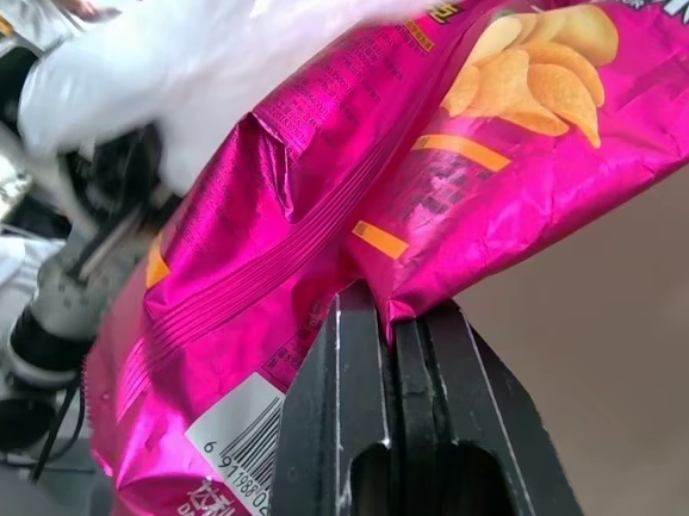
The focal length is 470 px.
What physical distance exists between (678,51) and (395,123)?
0.183 feet

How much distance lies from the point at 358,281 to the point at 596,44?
60mm

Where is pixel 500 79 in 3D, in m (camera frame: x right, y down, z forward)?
(0.029, -0.034, 0.088)

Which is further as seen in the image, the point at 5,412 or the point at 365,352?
the point at 5,412

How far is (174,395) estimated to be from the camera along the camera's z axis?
0.099 m

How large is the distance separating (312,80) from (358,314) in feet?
0.226

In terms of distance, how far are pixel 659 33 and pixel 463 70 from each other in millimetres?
35

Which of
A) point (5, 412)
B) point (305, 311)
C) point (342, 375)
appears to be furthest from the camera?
point (5, 412)

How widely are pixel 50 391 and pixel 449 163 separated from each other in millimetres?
346

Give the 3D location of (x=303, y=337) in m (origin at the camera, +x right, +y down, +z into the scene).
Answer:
(-0.009, 0.018, 0.104)

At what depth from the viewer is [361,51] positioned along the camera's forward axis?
0.392 feet

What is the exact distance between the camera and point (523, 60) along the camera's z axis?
0.087 m

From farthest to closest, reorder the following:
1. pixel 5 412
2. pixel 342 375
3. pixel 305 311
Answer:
pixel 5 412, pixel 305 311, pixel 342 375

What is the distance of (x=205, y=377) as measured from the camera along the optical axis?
0.330 ft

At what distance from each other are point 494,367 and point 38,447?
36.9 cm

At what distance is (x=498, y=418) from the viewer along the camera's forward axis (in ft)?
0.198

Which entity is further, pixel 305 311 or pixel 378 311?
pixel 305 311

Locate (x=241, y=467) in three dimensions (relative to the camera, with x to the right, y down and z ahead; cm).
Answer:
(-2.0, 4.1, 9.1)

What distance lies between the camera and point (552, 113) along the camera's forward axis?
0.080m

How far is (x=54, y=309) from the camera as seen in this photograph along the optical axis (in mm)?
301

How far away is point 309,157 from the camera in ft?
0.362

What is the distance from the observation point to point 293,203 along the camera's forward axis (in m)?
0.110
